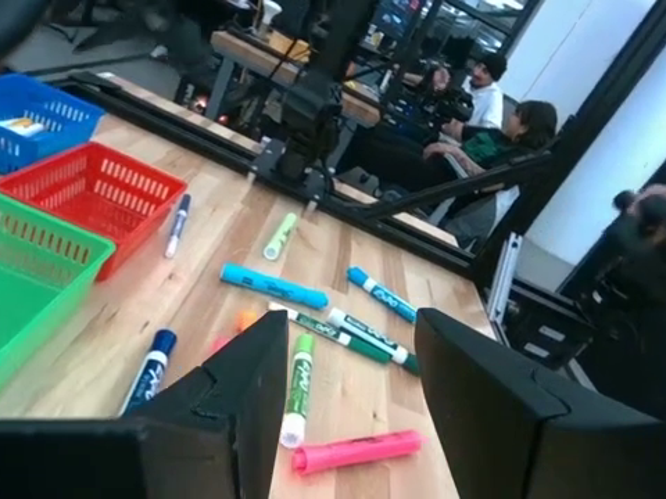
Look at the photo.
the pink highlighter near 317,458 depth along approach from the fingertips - 15.5 cm
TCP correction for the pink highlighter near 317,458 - 0.9 cm left, 19.1 cm down
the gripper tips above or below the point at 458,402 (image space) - above
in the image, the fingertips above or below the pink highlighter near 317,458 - above
